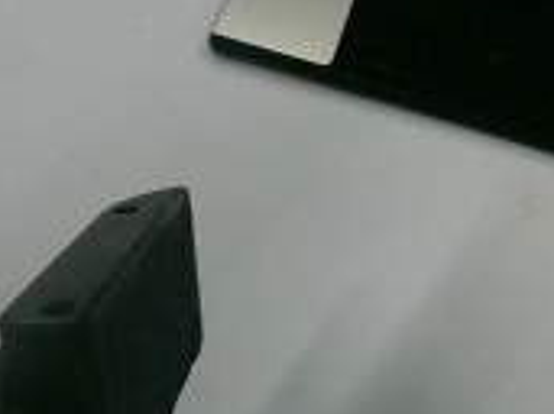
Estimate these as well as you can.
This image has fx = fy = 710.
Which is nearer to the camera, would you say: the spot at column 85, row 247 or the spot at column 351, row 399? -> the spot at column 85, row 247
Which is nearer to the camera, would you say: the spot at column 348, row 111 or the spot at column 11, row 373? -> the spot at column 11, row 373
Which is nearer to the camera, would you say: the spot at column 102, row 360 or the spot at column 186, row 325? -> the spot at column 102, row 360
